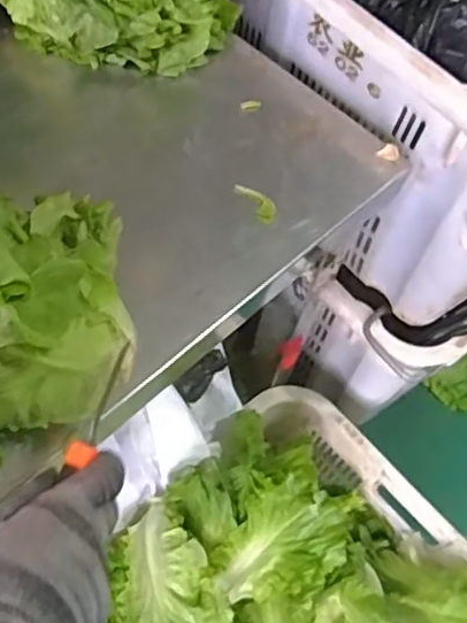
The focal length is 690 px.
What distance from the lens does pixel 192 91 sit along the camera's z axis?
0.65 metres

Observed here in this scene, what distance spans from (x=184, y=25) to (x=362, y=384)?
22.50 inches

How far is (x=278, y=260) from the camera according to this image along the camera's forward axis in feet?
1.84

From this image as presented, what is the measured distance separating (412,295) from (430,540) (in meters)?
0.34

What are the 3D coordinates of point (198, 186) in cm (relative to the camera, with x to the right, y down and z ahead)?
(-3.0, -10.8, 59.2)

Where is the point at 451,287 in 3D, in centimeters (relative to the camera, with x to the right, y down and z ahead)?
(24.2, -2.8, 79.8)

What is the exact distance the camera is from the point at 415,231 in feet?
2.49

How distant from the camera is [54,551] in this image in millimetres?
344

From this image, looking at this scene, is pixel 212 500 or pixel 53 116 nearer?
pixel 53 116

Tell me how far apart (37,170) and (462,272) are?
0.46 metres

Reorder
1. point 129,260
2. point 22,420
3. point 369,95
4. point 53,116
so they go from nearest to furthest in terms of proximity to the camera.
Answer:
point 22,420, point 129,260, point 53,116, point 369,95

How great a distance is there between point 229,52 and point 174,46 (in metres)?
0.07

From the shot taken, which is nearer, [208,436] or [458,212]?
[458,212]

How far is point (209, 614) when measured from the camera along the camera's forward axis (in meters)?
0.70

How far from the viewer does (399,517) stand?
3.210 feet

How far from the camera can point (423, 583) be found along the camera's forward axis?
93.8 cm

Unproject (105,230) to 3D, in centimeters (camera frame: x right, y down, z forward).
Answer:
(-9.3, -5.9, 49.3)

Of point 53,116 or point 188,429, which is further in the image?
point 188,429

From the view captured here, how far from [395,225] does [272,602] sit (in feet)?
1.39

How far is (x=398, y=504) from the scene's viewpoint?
97.6cm

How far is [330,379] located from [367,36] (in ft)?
1.85

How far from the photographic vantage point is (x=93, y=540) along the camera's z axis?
36.3 cm

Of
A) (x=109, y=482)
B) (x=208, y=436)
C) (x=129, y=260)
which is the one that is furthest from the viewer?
(x=208, y=436)
